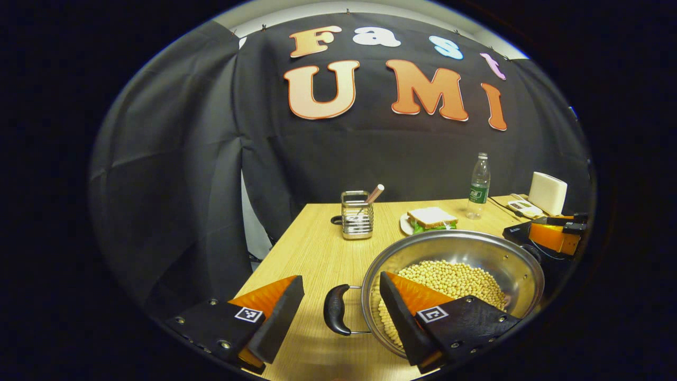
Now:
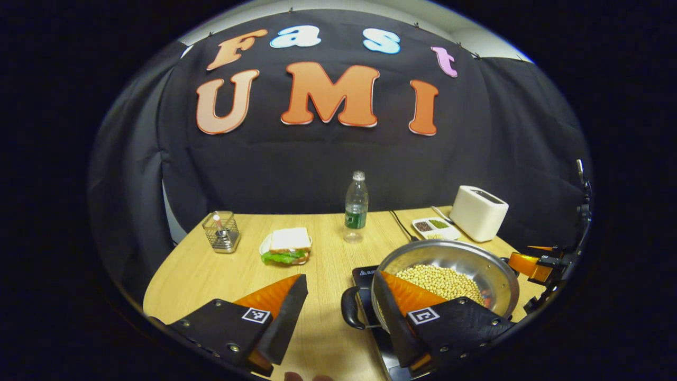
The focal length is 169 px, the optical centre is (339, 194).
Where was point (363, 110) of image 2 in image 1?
[457, 106]
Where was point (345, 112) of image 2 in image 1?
[444, 107]
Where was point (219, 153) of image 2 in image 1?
[320, 139]
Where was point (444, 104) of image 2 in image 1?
[506, 104]
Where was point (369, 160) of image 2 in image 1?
[464, 150]
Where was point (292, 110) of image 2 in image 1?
[401, 101]
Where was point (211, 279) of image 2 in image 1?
[361, 268]
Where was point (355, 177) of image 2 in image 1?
[481, 156]
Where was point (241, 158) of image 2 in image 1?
[348, 144]
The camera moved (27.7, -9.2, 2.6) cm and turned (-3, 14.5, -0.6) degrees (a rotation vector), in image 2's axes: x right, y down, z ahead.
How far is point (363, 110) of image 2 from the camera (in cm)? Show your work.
Same point in image 1: (457, 106)
Lens distortion: too large to triangulate
Estimated depth ≈ 55.2 cm
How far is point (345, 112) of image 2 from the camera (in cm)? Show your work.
Same point in image 1: (444, 107)
Lens distortion: too large to triangulate
Estimated depth ≈ 55.6 cm
